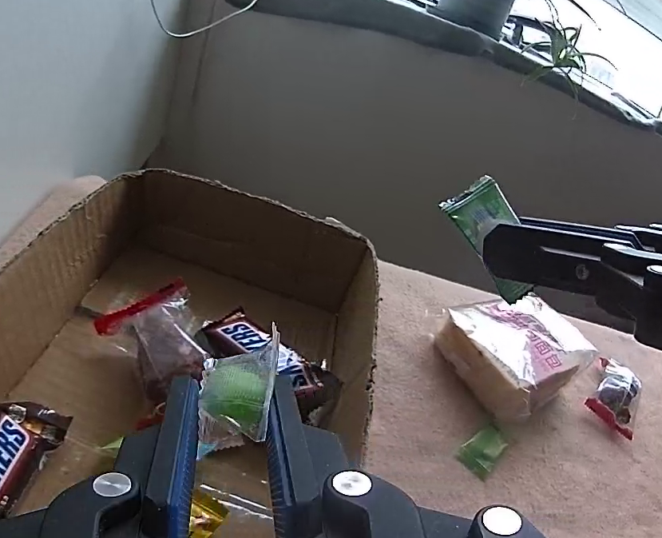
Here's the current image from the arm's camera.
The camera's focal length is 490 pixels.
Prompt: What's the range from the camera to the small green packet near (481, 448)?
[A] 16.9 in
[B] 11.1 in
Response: [B] 11.1 in

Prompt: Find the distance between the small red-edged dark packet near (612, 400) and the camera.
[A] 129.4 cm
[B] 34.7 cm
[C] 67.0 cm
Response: [B] 34.7 cm

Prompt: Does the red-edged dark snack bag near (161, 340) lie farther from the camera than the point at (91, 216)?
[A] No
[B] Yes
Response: [A] No

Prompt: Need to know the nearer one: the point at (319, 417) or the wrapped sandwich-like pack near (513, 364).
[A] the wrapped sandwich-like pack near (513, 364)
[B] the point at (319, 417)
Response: [B] the point at (319, 417)

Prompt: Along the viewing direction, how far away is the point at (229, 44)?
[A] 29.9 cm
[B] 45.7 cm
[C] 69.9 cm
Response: [C] 69.9 cm

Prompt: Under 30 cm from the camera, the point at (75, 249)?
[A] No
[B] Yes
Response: [B] Yes

